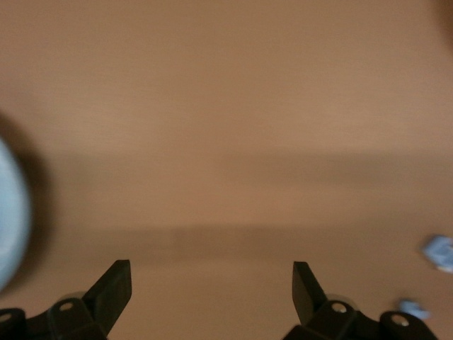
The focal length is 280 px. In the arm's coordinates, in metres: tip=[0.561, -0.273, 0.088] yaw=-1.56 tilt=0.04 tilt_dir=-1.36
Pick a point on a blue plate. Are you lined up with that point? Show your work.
Blue plate: at (15, 197)
Where the gripper would land: (213, 230)
Error right in the picture ≈ -0.164 m
Error up in the picture ≈ 0.040 m
Picture right, in the arm's axes = (cos(yaw), sin(yaw)) = (cos(-1.56), sin(-1.56)) = (0.011, -1.000)
Picture up, in the arm's axes = (-sin(yaw), cos(yaw)) = (1.000, 0.011)
Move = error right × picture right + error up × picture up = -0.164 × (0.011, -1.000) + 0.040 × (1.000, 0.011) = (0.038, 0.164) m
New position = tip + move = (0.561, -0.273) + (0.038, 0.164) = (0.599, -0.109) m
Distance to move = √(0.038² + 0.164²) = 0.168 m
Lined up (within 0.02 m)? 0.168 ≥ 0.02, so no
